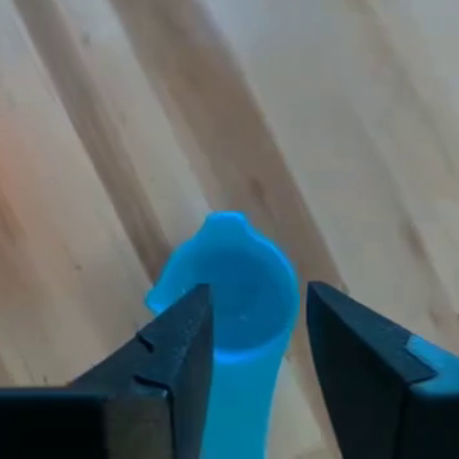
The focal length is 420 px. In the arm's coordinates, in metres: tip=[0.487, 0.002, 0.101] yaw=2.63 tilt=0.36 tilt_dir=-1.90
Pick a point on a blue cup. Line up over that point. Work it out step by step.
Blue cup: at (230, 259)
Spot straight below the gripper: (259, 270)
Offset right in the image ≈ -0.013 m
Offset up in the image ≈ 0.004 m
Image right, in the arm's axes = (cos(yaw), sin(yaw)) = (cos(2.63), sin(2.63)) = (-0.872, 0.490)
Image up, in the arm's axes = (-sin(yaw), cos(yaw)) = (-0.490, -0.872)
Move = offset right × image right + offset up × image up = -0.013 × (-0.872, 0.490) + 0.004 × (-0.490, -0.872) = (0.009, -0.010) m
Goal = tip + move = (0.487, 0.002) + (0.009, -0.010) = (0.496, -0.008) m
Length of the move = √(0.009² + (-0.010)²) = 0.013 m
Lined up already (within 0.02 m)? 0.013 < 0.02, so yes
